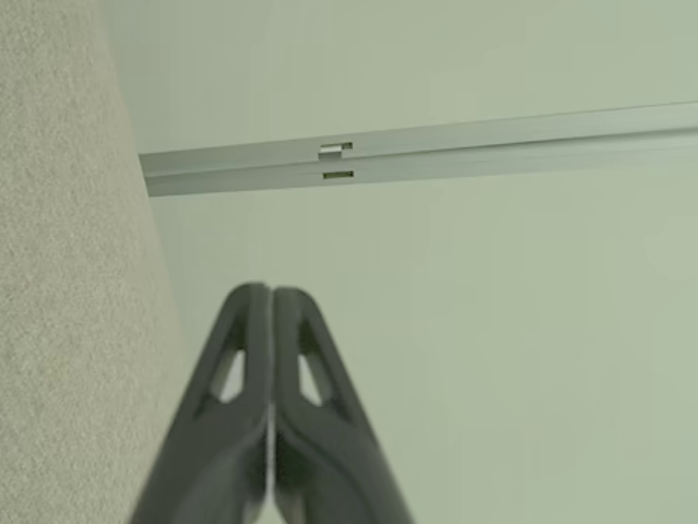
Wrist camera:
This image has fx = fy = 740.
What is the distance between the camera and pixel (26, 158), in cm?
27cm
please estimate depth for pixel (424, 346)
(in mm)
915mm
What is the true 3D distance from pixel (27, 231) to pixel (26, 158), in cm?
3cm
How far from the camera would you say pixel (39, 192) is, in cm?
27cm
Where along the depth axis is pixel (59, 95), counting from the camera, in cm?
30cm
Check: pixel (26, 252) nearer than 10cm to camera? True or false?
false
